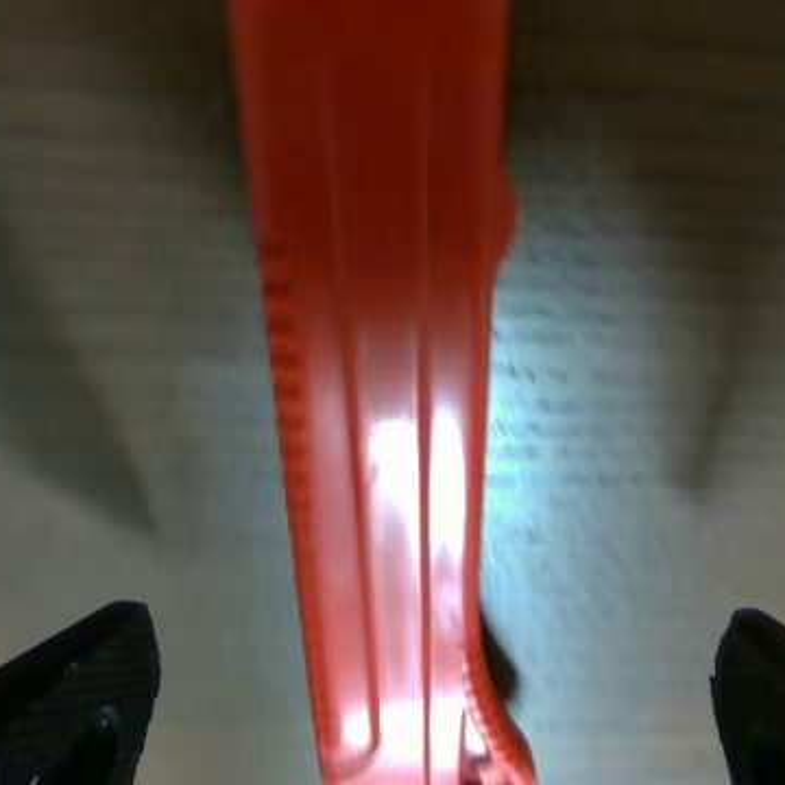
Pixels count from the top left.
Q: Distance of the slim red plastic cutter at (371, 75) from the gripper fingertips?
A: 2.8 in
